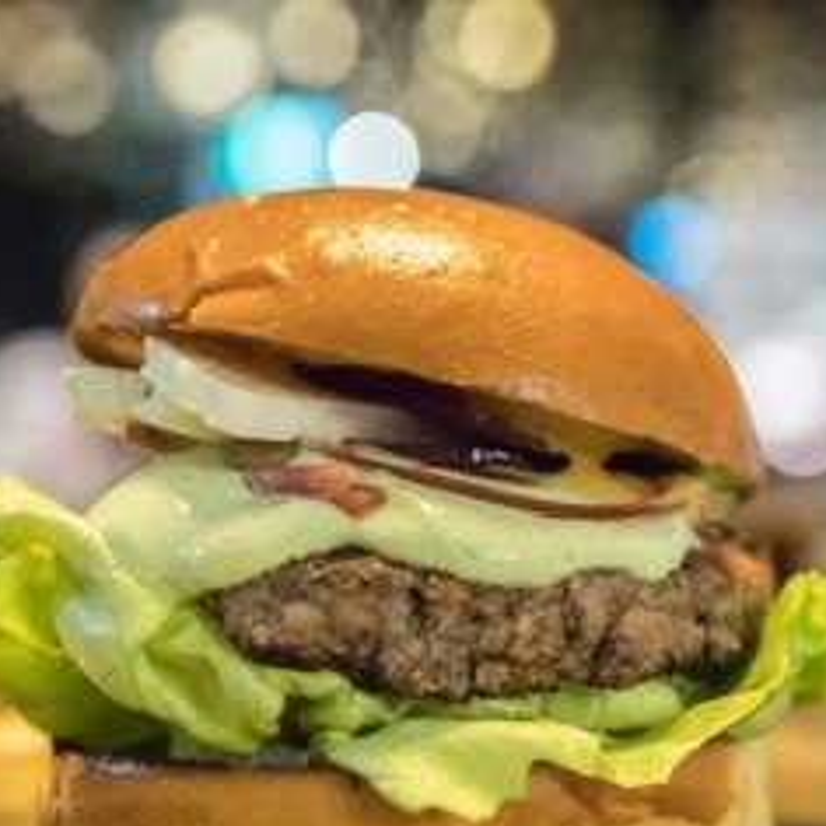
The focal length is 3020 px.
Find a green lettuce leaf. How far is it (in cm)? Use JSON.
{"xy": [397, 743], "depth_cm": 43.1}
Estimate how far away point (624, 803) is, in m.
0.44
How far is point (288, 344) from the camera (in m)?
0.43
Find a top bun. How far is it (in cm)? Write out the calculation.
Location: (428, 309)
Edge pixels: (120, 253), (729, 372)
Size in the image = sqrt((729 - 120)**2 + (372 - 253)**2) = 621 px
Physical size ~ 9.0 cm
Distance = focal length * physical size / size in the image = 3020 * 9.0 / 621 = 43.8 cm
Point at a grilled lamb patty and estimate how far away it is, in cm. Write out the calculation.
Location: (495, 628)
Edge pixels: (215, 614), (754, 628)
Size in the image = sqrt((754 - 215)**2 + (628 - 614)**2) = 539 px
Physical size ~ 7.9 cm
Distance = focal length * physical size / size in the image = 3020 * 7.9 / 539 = 44.3 cm
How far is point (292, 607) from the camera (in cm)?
43.3
